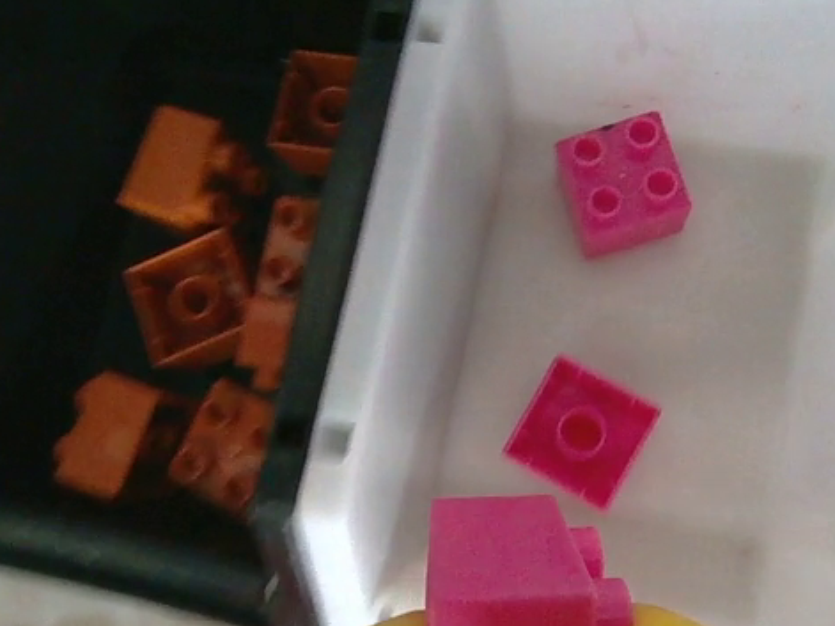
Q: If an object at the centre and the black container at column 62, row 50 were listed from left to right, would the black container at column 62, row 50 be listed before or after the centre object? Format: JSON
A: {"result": "before"}
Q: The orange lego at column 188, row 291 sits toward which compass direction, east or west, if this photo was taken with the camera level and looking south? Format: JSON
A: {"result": "east"}
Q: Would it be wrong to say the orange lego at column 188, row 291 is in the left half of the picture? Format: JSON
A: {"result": "no"}
